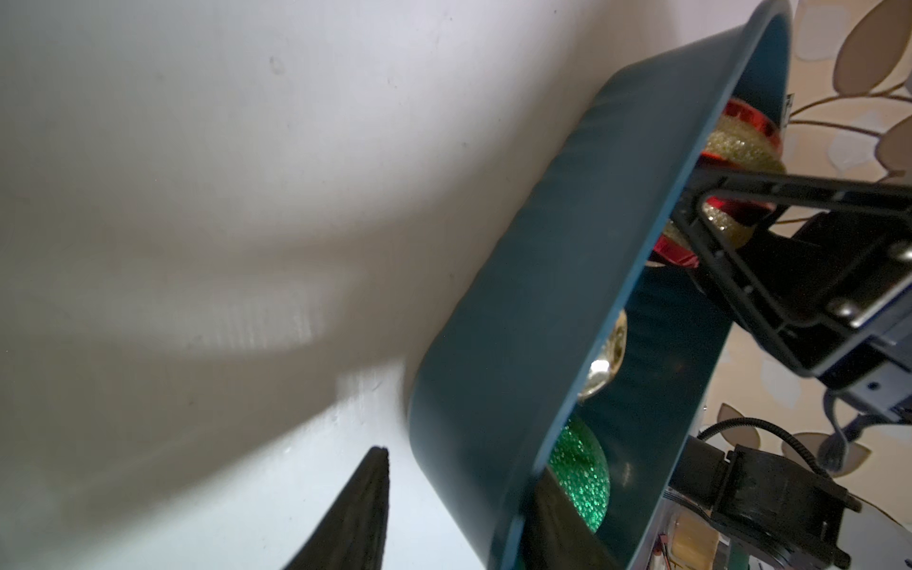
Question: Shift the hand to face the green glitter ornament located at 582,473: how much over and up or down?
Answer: 5.5 centimetres right / 4.2 centimetres down

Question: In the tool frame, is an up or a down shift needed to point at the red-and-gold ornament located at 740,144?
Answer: up

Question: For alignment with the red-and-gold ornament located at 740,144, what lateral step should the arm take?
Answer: 11.9 centimetres right

